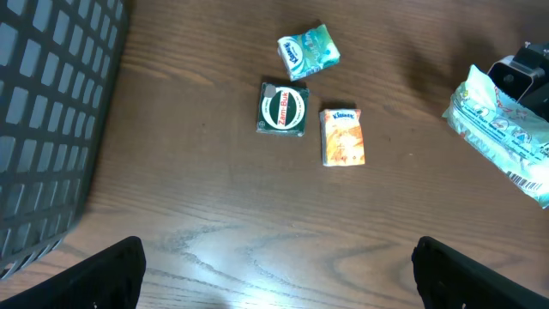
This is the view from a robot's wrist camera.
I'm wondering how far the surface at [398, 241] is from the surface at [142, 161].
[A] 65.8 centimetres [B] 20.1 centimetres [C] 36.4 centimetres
[C] 36.4 centimetres
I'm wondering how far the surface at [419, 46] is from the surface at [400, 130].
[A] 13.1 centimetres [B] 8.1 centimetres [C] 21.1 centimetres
[A] 13.1 centimetres
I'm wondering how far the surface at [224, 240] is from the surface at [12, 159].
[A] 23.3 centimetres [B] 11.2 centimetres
[A] 23.3 centimetres
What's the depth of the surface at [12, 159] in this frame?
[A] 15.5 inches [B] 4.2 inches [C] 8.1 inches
[C] 8.1 inches
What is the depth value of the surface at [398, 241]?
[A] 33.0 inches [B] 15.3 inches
[B] 15.3 inches
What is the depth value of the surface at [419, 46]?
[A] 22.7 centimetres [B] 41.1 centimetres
[B] 41.1 centimetres
